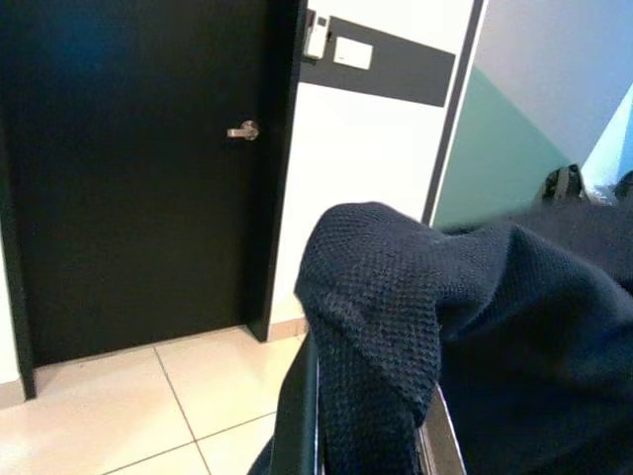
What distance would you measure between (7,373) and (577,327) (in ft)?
4.480

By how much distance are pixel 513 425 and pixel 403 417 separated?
0.198 feet

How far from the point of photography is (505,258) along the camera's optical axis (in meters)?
0.077

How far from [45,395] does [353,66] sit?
4.350 ft

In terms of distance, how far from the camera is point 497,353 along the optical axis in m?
0.093

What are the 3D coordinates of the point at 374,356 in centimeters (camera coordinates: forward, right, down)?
(5.5, 0.7, 1.7)

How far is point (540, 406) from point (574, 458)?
15 mm

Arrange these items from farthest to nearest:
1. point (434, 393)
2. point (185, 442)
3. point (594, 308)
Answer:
1. point (185, 442)
2. point (594, 308)
3. point (434, 393)

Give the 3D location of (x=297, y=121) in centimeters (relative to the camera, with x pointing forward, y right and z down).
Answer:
(122.6, -7.3, -35.5)

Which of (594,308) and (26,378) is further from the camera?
(26,378)

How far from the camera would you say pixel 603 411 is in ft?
0.306

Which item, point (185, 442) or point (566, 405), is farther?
point (185, 442)

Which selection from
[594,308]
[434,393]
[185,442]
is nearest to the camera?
[434,393]

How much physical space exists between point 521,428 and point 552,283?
4.1 centimetres

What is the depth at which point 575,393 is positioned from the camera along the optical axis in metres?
0.094

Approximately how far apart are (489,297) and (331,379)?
0.032 m

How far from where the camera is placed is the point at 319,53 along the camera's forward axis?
3.864ft

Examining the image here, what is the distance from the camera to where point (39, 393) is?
3.617 ft

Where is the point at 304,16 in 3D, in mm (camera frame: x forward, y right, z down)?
(1098, -47, -612)

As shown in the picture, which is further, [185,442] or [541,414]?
[185,442]

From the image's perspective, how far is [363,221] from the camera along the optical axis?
0.072 m

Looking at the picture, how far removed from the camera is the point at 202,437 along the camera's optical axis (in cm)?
103.2

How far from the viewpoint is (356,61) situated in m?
1.264
